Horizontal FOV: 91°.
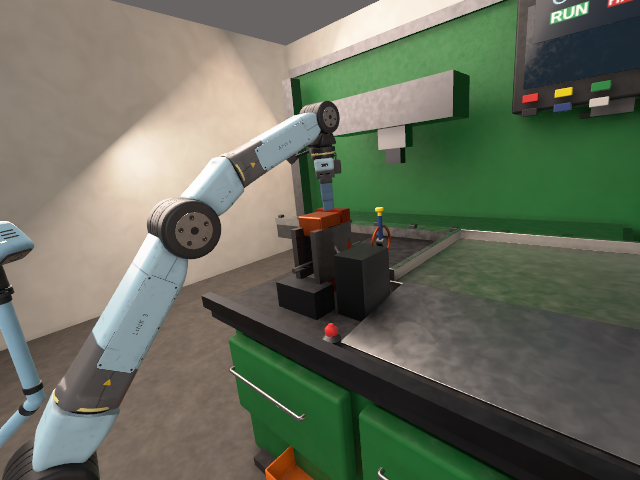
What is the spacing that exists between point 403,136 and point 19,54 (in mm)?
3642

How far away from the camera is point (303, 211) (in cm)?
394.4

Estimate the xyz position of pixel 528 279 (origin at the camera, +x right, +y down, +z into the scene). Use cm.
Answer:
(89.3, 16.9, 133.9)

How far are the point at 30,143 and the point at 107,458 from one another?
3.012m

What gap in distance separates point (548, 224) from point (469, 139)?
0.936 metres

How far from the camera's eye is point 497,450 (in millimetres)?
651

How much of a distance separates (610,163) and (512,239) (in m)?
1.053

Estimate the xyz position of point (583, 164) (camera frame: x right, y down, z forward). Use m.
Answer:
(1.890, -0.541, 2.241)

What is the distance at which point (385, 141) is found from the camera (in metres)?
2.698

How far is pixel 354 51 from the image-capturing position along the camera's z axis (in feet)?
10.479

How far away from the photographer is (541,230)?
219.2 centimetres

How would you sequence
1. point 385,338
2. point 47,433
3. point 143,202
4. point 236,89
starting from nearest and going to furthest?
point 47,433 → point 385,338 → point 143,202 → point 236,89

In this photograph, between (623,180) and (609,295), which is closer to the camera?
(609,295)

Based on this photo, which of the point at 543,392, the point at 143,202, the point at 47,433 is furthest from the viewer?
the point at 143,202

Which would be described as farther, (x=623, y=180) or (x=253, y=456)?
(x=623, y=180)

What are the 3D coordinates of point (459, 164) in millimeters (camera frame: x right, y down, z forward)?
(1254, -679, 2809)

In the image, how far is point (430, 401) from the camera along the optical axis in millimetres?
737

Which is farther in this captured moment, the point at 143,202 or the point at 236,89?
the point at 236,89

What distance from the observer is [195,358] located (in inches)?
103.11

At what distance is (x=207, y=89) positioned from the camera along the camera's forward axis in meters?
4.285

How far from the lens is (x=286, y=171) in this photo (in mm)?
5455

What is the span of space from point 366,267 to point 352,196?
2.596 m

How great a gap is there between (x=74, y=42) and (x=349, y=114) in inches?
117.04
